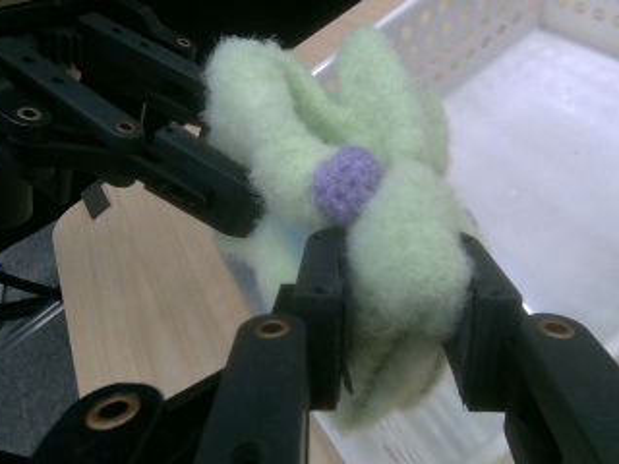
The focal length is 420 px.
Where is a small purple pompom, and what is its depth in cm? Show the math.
Position in the image: (349, 174)
Endpoints: (319, 209), (373, 155)
Size in the image = sqrt((373 - 319)^2 + (209 - 155)^2) = 76 px
True size: about 1.7 cm
Distance = focal length * true size / size in the image = 420 * 1.7 / 76 = 9.4 cm
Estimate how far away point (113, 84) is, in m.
0.161
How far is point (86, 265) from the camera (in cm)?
35.1
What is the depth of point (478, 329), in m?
0.073
